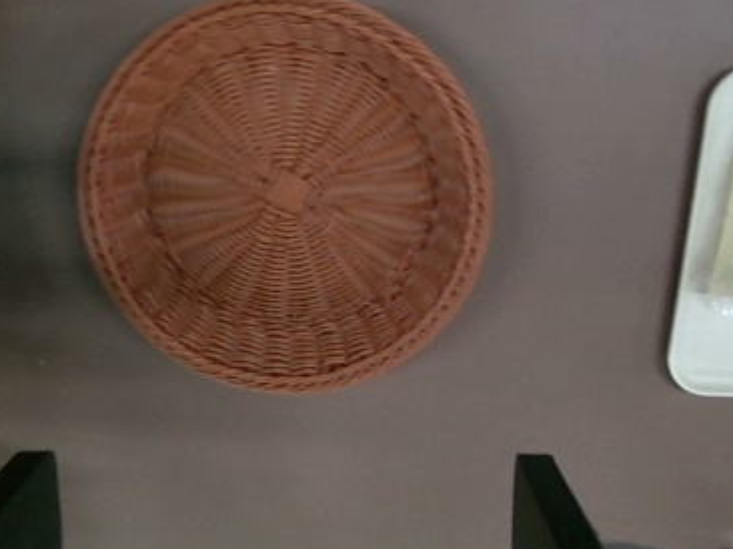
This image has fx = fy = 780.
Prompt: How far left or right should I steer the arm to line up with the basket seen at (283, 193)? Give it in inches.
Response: 1.4 inches left.

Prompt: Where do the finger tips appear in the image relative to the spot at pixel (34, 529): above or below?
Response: Above.

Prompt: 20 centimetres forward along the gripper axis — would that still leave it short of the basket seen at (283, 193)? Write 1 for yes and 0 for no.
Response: 1

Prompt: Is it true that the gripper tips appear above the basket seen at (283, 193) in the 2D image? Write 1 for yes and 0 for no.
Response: 0.

